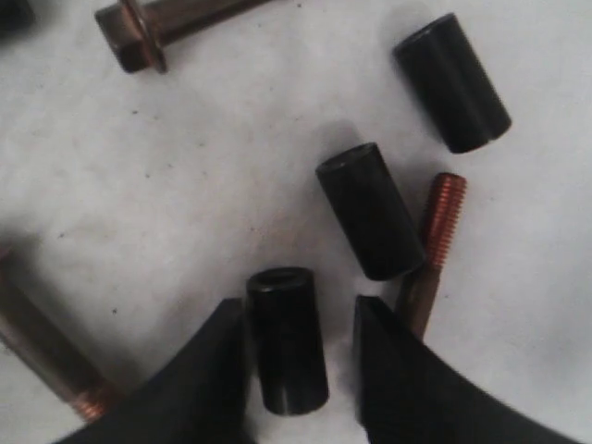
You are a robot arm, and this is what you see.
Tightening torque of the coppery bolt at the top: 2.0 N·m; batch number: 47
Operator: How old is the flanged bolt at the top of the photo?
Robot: The photo can't show how old the bolt is.
Operator: How far does the black sleeve seen at (287,342) lie from the point of view of this shot? Use cm. Return JSON.
Robot: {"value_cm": 11.8}
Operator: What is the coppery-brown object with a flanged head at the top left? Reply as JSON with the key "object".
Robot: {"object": "bolt"}
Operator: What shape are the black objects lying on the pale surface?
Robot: They are short cylinders.
Operator: From the camera, how far is pixel (308,370)? Use cm. Return JSON.
Robot: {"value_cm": 12.1}
Operator: please estimate depth for pixel (208,307)
Use cm. Return JSON.
Robot: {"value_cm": 13.0}
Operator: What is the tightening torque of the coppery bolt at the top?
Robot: 2.0 N·m
